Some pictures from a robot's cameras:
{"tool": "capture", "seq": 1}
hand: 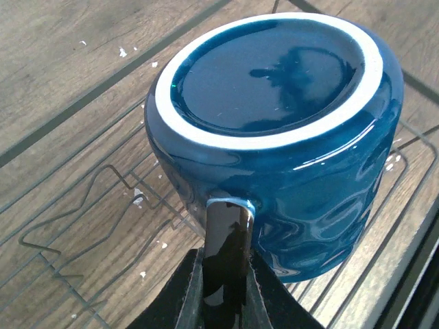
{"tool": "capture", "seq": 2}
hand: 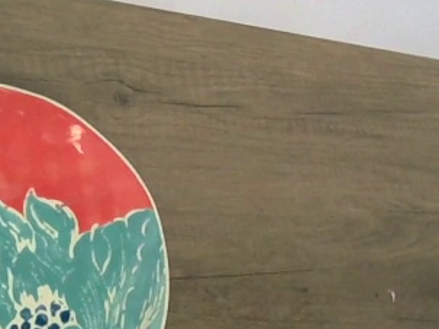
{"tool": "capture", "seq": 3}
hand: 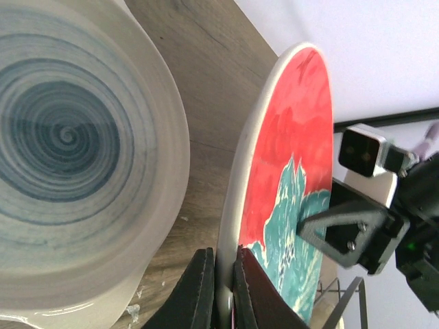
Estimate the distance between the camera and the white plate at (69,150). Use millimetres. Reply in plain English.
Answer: Maybe 157mm.
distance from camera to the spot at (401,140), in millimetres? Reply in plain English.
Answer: Estimated at 810mm.
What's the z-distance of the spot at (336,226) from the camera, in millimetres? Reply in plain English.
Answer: Estimated at 252mm.
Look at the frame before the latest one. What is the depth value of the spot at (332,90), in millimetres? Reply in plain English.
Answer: Approximately 526mm.
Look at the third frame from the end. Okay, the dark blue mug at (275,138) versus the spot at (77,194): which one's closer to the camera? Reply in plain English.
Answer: the dark blue mug at (275,138)
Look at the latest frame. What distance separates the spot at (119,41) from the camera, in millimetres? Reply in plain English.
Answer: Roughly 187mm from the viewpoint.
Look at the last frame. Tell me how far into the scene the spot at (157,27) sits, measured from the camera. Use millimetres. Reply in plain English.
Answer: Approximately 244mm.
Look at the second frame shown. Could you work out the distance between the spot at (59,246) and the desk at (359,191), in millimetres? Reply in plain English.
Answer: It comes to 267mm.
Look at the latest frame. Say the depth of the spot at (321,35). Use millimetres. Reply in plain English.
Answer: Estimated at 463mm.
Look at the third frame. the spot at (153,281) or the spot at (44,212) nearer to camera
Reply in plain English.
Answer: Should be the spot at (44,212).
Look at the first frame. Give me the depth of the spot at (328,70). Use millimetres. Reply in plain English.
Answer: The depth is 89mm.
